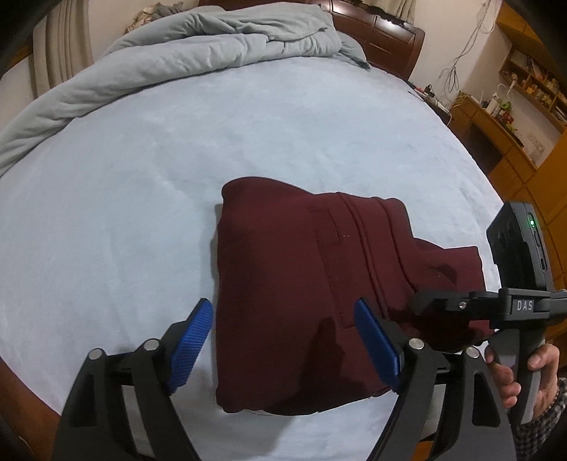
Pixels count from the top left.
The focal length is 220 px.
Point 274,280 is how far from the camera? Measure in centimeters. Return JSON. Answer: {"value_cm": 14.9}
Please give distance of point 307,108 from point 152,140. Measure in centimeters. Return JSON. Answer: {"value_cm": 35.0}
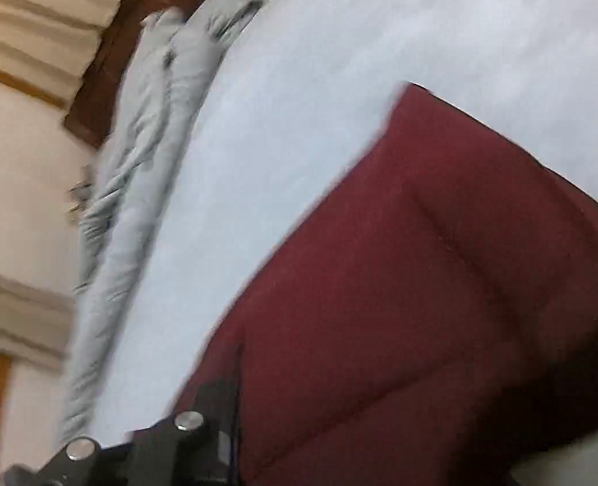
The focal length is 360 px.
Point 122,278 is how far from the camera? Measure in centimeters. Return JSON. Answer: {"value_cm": 90.1}
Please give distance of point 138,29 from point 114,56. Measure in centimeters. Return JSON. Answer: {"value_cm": 20.6}
